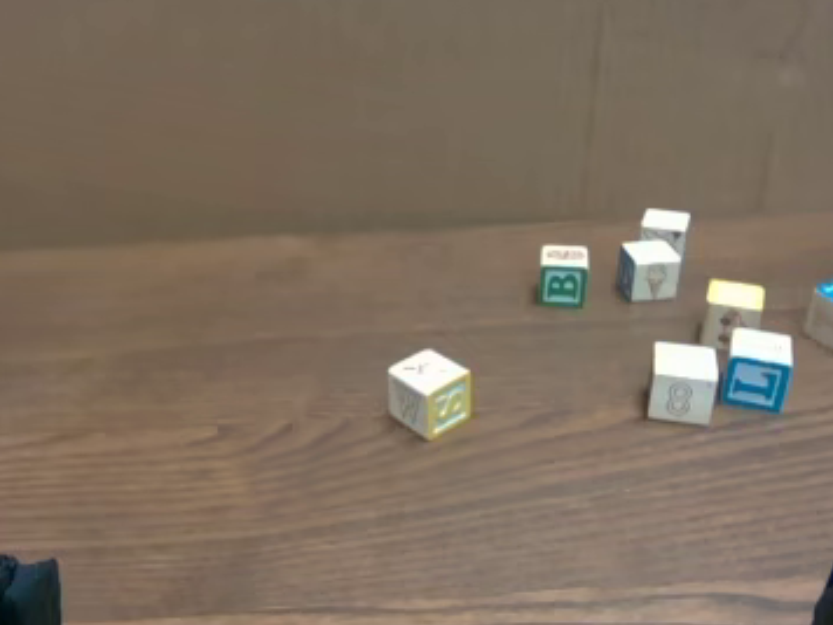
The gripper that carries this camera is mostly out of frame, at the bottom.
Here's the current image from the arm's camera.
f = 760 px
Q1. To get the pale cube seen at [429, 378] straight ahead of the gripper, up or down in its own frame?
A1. Down.

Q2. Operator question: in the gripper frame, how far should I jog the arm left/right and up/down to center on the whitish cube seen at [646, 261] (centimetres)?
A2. Right 15.2 cm and down 10.0 cm.

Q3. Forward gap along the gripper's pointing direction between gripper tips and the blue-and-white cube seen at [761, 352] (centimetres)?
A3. About 27.0 cm.

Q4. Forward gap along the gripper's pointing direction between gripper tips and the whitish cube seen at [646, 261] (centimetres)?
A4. About 38.5 cm.

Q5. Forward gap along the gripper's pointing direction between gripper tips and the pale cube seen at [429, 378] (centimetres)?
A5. About 25.9 cm.

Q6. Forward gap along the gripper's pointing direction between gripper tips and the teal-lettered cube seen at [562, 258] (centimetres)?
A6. About 38.9 cm.

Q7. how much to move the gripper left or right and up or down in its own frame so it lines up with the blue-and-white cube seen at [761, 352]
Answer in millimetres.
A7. Right 179 mm and down 106 mm.

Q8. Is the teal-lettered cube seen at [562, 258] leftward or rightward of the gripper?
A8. Right.

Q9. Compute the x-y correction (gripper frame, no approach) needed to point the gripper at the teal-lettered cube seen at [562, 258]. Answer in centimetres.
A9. Right 9.9 cm and down 10.1 cm.

